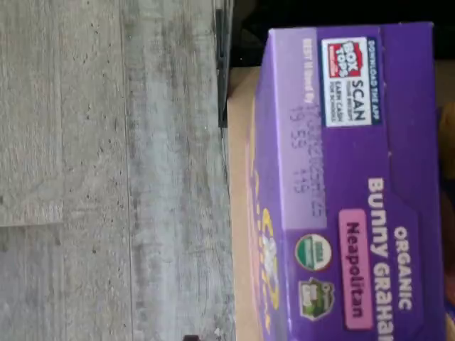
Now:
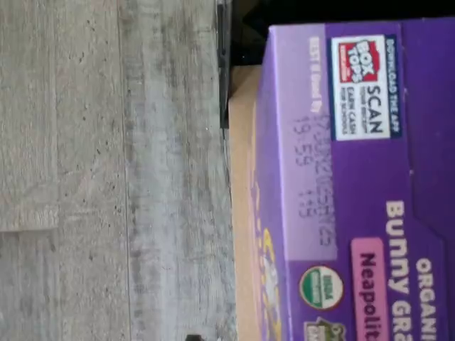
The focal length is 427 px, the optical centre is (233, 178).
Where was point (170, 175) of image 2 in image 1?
[170, 172]
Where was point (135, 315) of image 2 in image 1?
[137, 306]
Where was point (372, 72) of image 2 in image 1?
[356, 69]
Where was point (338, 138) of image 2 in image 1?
[327, 125]
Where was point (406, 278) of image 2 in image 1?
[385, 244]
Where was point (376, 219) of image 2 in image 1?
[360, 193]
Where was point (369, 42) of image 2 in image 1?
[353, 43]
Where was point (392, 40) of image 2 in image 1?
[373, 42]
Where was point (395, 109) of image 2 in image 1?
[376, 100]
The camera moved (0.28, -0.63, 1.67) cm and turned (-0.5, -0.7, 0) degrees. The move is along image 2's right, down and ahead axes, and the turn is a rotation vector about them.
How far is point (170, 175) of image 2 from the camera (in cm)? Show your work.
Same point in image 1: (170, 172)
Lens distortion: small
Corrected for the turn = (170, 172) rotated by (0.5, 0.7, 0) degrees = (175, 168)
Shift in y = 168 - 175 = -7 px, too small to triangulate
Depth ≈ 37.3 cm
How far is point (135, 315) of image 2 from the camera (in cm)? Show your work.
Same point in image 1: (137, 306)
Lens distortion: small
Corrected for the turn = (137, 306) rotated by (0.5, 0.7, 0) degrees = (143, 302)
Shift in y = 302 - 315 = -13 px
Pixels from centre = 302 - 178 = 124 px
Depth = (focal length × move down - pixels from centre × move ahead) / shift = (427 × (-0.63) - 124 × 1.67) / (-13) = (-269.01 - 207.08) / (-13) = -476.09 / (-13) = 36.6 cm
